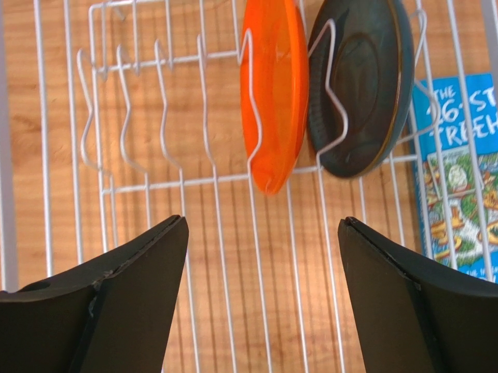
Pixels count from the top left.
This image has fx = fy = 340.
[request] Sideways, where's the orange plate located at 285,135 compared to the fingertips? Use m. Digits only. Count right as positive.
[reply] 0.015
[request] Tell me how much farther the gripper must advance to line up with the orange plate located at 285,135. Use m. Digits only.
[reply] 0.070
